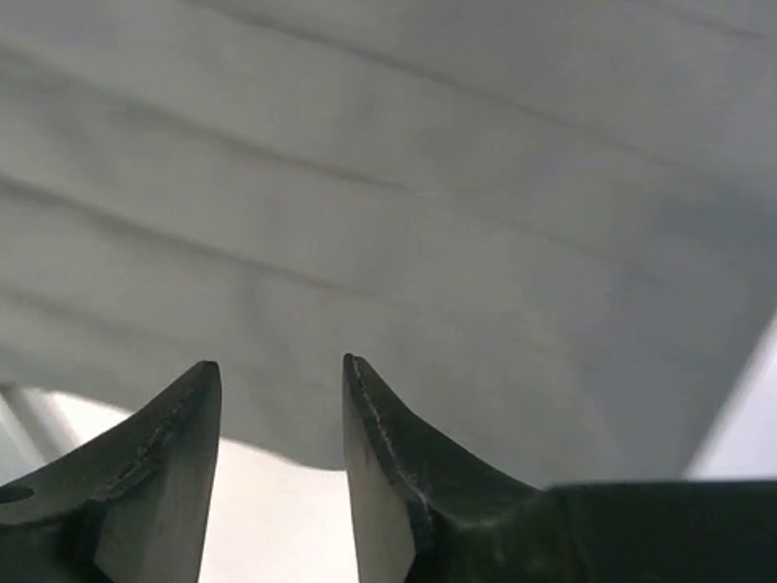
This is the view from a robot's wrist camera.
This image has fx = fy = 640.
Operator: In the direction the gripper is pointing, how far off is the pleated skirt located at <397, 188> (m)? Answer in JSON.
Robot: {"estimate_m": 0.114}
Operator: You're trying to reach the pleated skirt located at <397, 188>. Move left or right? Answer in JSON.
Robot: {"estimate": "right"}
